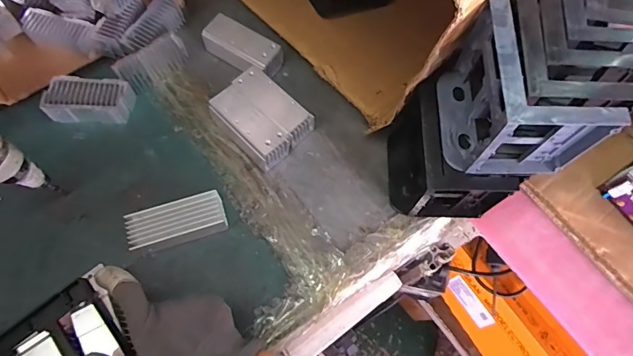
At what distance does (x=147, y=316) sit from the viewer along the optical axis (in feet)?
1.000

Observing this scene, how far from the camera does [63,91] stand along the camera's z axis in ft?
1.635

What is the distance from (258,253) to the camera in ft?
1.503

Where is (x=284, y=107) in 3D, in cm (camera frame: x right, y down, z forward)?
(-3.8, -8.4, 48.5)

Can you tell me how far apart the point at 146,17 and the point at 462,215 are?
474 mm

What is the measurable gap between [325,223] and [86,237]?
0.899 ft

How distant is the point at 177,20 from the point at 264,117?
0.207 meters

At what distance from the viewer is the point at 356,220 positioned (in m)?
0.475

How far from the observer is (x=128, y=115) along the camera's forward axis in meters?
0.522

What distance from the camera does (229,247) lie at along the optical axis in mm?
460

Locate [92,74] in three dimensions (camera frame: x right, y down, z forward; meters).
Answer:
(-0.300, -0.139, 0.547)

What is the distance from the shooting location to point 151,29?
54.8 centimetres

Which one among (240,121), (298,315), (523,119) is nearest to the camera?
(523,119)

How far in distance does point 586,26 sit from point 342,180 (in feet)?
0.918

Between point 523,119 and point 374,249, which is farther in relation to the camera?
point 374,249

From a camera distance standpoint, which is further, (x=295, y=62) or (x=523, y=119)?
(x=295, y=62)

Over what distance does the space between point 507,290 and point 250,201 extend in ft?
1.578

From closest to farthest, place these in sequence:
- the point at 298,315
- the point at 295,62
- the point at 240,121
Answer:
the point at 298,315 < the point at 240,121 < the point at 295,62

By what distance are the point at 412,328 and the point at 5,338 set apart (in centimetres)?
100.9

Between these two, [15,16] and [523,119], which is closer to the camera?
[523,119]

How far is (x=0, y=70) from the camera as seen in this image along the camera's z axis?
20.72 inches

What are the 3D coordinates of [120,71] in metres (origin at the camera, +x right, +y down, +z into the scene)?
(-0.248, -0.135, 0.517)

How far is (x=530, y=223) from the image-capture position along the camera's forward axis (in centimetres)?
47.5
